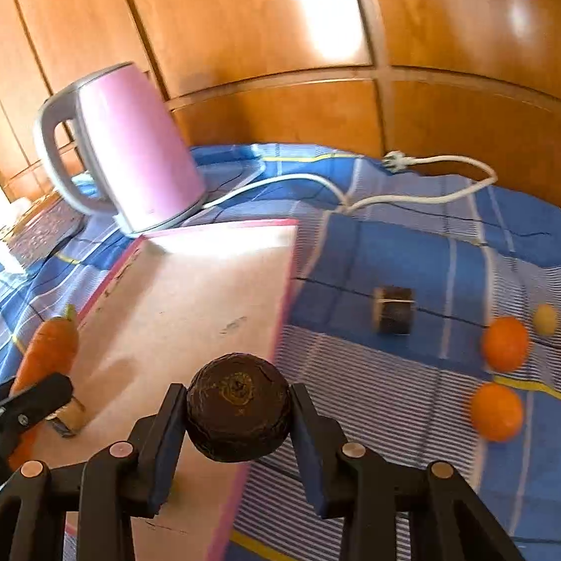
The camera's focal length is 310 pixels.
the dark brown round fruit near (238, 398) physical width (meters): 0.037
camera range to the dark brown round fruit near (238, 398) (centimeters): 10.4
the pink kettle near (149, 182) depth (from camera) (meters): 0.358
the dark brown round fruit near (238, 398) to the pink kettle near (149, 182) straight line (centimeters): 33.8
